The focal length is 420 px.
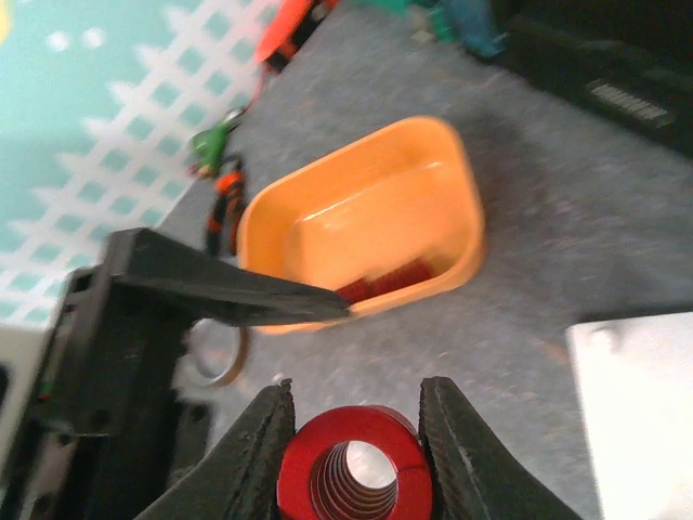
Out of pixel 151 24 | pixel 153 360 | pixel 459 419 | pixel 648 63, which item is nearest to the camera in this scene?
pixel 459 419

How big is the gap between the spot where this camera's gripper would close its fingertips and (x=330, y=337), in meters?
0.343

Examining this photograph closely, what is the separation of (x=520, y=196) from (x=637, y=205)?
8.9cm

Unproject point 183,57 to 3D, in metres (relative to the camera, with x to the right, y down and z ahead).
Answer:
(-0.219, -0.273, 0.570)

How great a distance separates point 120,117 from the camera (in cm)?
57.1

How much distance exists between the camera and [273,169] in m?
0.551

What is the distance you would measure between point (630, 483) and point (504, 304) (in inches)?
5.78

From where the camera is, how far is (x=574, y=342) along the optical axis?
0.312 m

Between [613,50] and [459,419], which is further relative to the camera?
[613,50]

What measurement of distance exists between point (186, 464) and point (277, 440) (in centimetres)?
11.4

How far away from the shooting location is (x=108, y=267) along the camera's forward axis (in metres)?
0.141

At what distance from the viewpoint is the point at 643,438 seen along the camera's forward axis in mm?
277

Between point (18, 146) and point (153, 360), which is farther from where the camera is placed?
point (18, 146)

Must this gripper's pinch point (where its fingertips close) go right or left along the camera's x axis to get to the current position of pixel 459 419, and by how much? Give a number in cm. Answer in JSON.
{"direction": "right", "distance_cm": 1.8}

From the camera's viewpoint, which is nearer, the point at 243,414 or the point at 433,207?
the point at 243,414

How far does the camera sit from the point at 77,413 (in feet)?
0.431

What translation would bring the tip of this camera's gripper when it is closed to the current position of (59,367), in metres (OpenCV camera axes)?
(-0.094, 0.003, 0.040)

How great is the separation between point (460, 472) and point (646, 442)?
29.6 centimetres

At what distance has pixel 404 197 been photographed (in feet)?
1.424

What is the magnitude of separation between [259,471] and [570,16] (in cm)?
31.7

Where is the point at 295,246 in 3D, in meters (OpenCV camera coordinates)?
(-0.056, -0.013, 0.487)

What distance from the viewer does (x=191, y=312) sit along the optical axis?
0.539ft

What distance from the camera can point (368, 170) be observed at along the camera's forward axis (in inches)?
17.15

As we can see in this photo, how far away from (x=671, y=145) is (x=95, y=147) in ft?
2.134

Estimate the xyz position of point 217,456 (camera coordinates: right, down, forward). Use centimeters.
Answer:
(-1.8, 2.9, 6.0)

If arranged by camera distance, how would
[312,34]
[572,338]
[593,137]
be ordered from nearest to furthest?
[572,338] < [593,137] < [312,34]

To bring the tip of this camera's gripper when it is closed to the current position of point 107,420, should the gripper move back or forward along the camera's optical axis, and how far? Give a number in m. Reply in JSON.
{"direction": "forward", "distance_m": 0.043}
